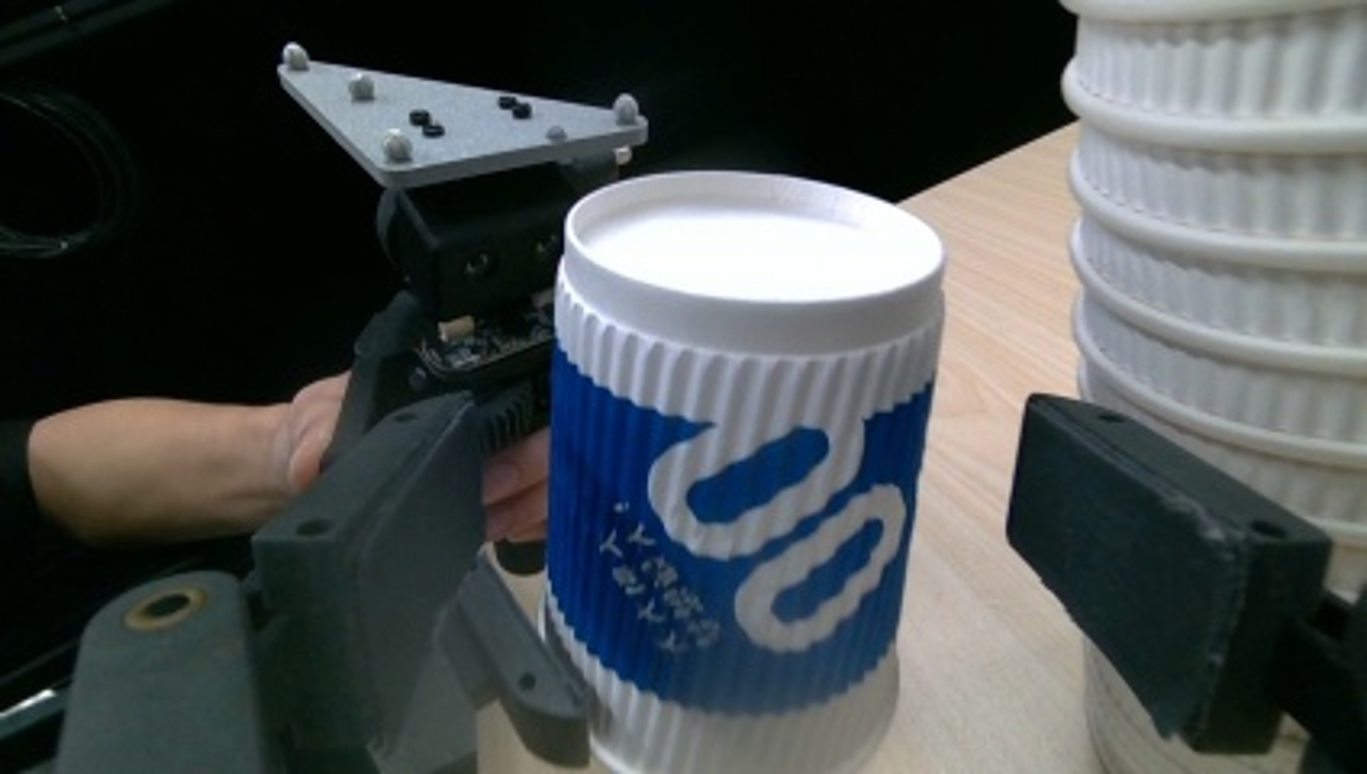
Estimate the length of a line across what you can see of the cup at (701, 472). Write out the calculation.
Real size ~ 5.4 cm
Opposite edges: (553, 466), (917, 483)
Size in pixels = sqrt((917 - 553)**2 + (483 - 466)**2) = 364 px
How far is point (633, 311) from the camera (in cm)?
8.6
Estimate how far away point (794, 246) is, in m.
0.104
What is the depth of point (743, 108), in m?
1.121
